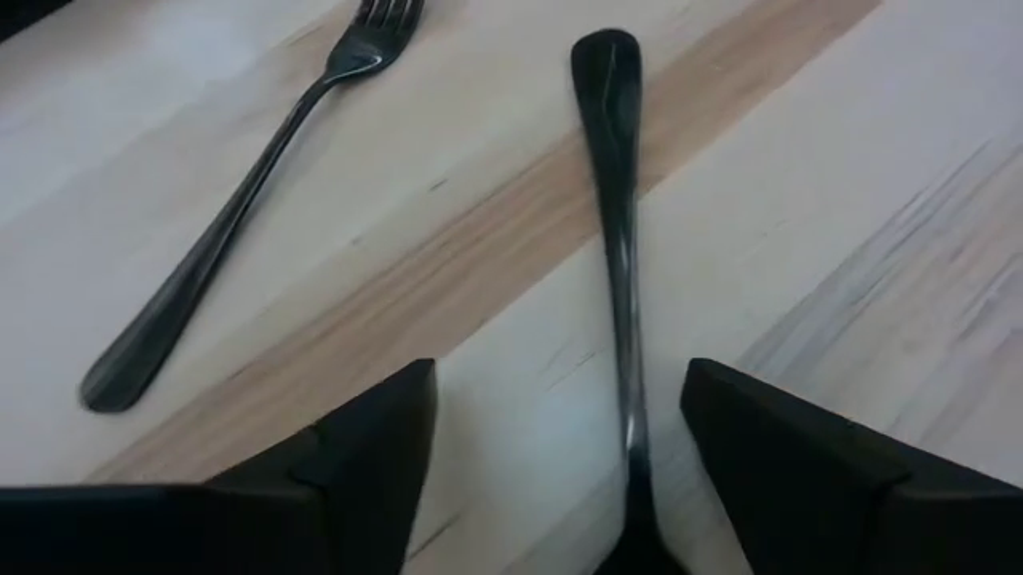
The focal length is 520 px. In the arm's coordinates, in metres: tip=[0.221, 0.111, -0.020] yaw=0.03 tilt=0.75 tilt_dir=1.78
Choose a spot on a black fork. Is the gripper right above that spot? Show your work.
Black fork: pixel (616, 240)
Where the gripper would land: (564, 382)
Gap right in the picture ≈ 0.012 m
Gap up in the picture ≈ 0.026 m
Picture right, in the arm's axes = (cos(yaw), sin(yaw)) = (cos(0.03), sin(0.03)) = (1.000, 0.030)
Picture up, in the arm's axes = (-sin(yaw), cos(yaw)) = (-0.030, 1.000)
Move = gap right * picture right + gap up * picture up = 0.012 * (1.000, 0.030) + 0.026 * (-0.030, 1.000) = (0.011, 0.026) m
New position = tip + move = (0.221, 0.111) + (0.011, 0.026) = (0.232, 0.137) m
Length of the move = sqrt(0.011^2 + 0.026^2) = 0.028 m
Lined up (within 0.02 m)? 0.028 >= 0.02, so no
